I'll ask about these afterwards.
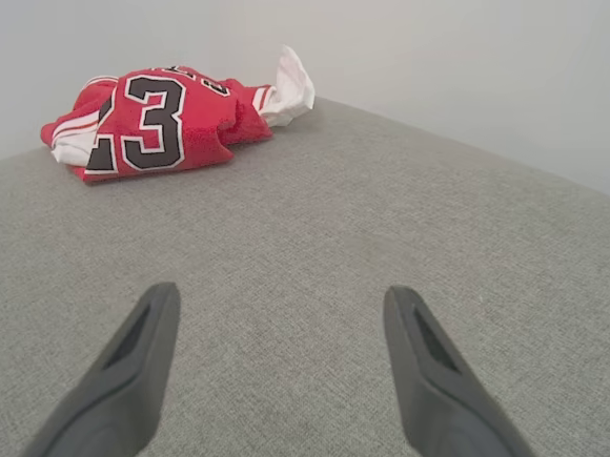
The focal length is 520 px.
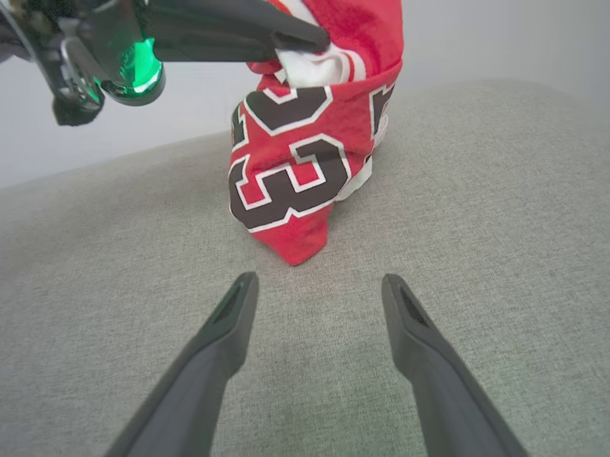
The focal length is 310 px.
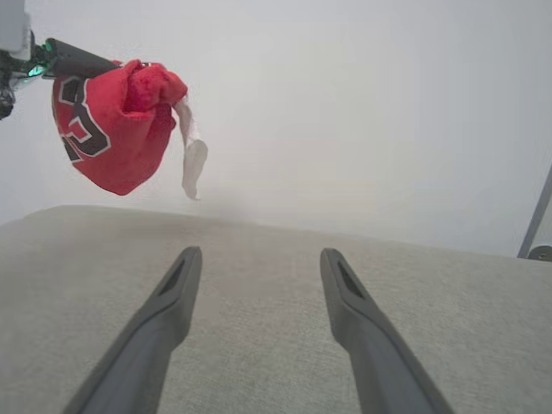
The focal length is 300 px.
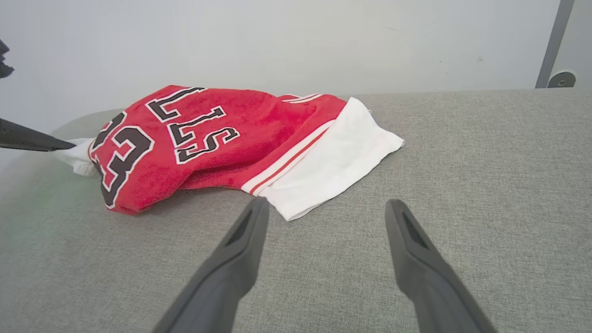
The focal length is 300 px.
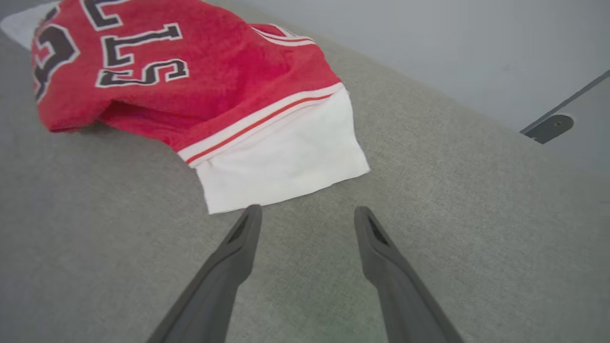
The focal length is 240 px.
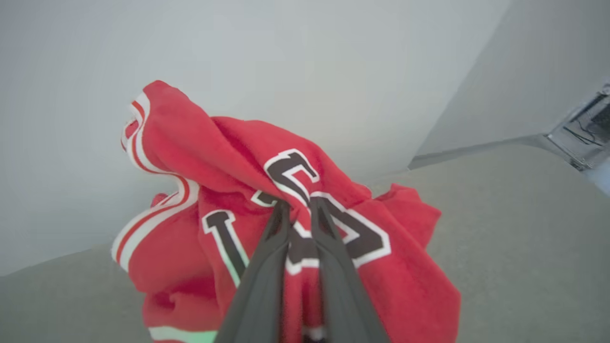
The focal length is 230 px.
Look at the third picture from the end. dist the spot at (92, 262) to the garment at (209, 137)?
About 6.1 inches.
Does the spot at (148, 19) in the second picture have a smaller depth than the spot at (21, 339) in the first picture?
Yep.
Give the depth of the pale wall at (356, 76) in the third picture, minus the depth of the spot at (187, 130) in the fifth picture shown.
11.7 inches.
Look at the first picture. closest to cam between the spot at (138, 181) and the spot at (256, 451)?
The spot at (256, 451).
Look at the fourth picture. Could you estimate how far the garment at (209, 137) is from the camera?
About 11.9 inches.
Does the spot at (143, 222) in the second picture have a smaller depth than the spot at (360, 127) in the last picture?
Yep.
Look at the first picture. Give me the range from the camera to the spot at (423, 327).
About 3.7 inches.
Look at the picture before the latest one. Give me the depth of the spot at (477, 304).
About 7.0 inches.
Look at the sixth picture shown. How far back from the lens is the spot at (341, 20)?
About 12.9 inches.
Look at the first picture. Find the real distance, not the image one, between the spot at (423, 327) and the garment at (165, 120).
About 12.5 inches.
